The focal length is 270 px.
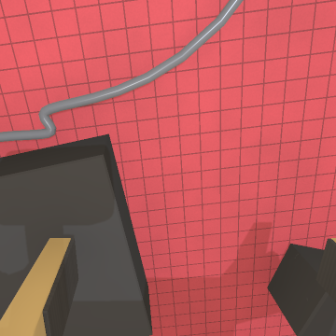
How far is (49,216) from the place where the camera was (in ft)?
0.378

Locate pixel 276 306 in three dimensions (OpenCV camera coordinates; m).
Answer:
(0.076, 0.099, 0.205)

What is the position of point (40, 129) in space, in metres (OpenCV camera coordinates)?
(-0.067, -0.020, 0.133)

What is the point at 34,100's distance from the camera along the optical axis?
0.427ft

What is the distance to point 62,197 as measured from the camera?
0.113 metres

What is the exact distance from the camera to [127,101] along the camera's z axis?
137mm

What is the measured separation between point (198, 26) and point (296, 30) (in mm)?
47

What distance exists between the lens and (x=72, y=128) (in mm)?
138

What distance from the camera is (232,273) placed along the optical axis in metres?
0.189

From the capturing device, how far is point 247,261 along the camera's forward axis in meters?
0.187

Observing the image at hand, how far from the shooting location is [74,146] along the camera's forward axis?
0.429ft
